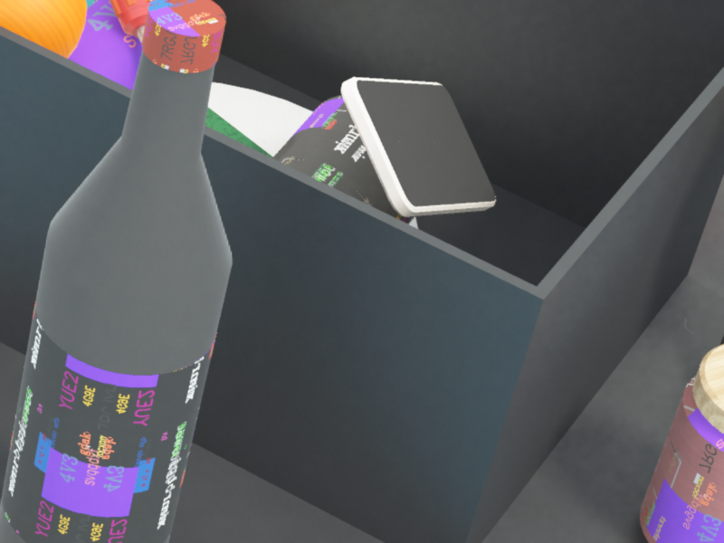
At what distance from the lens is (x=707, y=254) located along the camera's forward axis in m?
1.512

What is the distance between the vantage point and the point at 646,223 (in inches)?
51.45

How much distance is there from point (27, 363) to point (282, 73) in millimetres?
450

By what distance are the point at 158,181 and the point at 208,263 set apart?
0.044 m

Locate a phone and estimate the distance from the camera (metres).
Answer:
[418,147], 1.327 metres

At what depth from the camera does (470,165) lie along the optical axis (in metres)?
1.392

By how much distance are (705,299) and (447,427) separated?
300 mm

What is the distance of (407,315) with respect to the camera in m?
1.203

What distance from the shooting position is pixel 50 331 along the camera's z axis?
110.7 cm

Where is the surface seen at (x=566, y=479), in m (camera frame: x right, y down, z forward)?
(0.100, 0.102, 1.339)

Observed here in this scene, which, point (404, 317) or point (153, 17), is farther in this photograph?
point (404, 317)

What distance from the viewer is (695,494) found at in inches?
50.02

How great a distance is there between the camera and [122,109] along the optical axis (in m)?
1.222

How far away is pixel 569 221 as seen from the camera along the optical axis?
1.505 m

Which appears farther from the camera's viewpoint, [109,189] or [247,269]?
[247,269]

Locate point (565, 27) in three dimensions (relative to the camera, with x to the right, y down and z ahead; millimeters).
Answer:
(108, -130, 1446)

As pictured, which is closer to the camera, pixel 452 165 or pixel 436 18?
pixel 452 165

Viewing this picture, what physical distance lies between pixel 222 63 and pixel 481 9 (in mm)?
171
